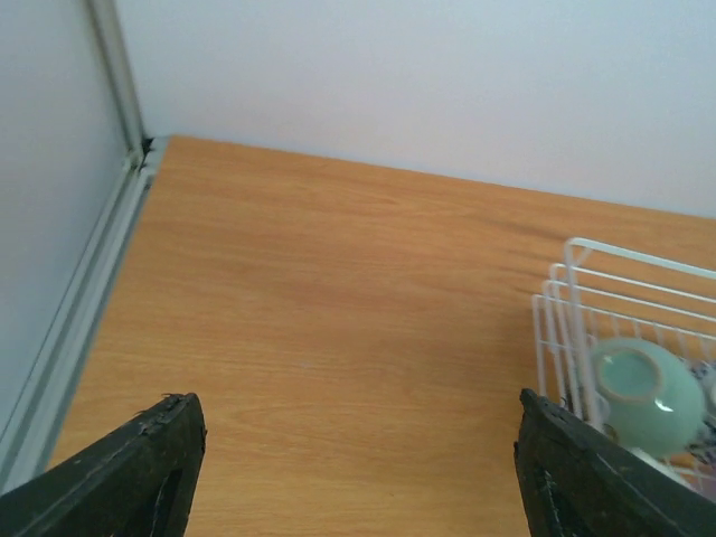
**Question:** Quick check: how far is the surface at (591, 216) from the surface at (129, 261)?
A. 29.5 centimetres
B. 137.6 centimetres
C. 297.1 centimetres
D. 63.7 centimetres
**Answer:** D.

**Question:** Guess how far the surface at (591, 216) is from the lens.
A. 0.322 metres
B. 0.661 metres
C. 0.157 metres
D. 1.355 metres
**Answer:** B.

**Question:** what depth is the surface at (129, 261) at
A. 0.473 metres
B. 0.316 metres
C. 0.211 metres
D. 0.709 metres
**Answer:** A.

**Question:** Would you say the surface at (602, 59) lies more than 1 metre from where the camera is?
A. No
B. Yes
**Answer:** A.

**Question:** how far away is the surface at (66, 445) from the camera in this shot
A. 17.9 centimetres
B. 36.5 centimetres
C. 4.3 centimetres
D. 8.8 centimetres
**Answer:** B.

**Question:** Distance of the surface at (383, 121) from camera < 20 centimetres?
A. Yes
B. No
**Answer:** B.

